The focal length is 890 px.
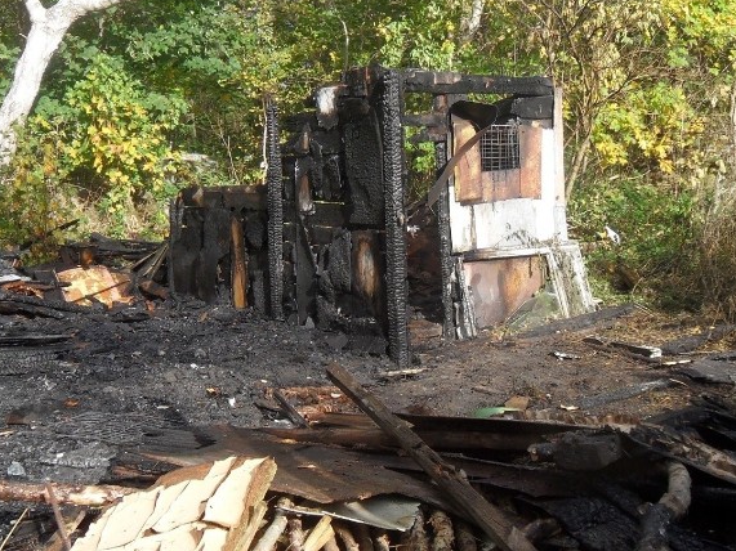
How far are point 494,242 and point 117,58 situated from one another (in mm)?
10338

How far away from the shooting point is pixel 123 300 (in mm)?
11984

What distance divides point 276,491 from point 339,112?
18.0 feet

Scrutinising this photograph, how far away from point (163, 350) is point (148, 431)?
9.60 feet

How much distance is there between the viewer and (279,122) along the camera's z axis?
10.1 meters

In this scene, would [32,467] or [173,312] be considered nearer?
[32,467]

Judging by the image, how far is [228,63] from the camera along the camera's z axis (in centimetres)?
1804

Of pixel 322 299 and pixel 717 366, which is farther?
pixel 322 299

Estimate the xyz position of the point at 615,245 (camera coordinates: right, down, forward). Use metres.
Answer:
(3.44, -0.42, 12.49)

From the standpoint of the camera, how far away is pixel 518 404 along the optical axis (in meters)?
7.19

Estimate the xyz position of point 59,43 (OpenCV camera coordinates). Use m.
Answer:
(-5.71, -4.31, 16.56)

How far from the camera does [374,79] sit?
858cm

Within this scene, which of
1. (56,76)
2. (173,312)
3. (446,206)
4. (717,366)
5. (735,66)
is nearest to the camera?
(717,366)

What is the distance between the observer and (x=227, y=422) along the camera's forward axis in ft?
22.5

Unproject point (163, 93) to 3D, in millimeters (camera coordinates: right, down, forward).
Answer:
(-4161, -3696, 18136)

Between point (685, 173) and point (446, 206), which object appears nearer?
point (446, 206)

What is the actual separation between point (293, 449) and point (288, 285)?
192 inches

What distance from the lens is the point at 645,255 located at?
1201 cm

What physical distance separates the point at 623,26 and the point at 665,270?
3.71 m

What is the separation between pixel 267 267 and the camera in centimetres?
1044

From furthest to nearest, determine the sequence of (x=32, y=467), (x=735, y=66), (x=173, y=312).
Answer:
(x=735, y=66)
(x=173, y=312)
(x=32, y=467)

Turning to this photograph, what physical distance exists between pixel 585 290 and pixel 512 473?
240 inches

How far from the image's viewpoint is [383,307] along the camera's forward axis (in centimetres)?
876
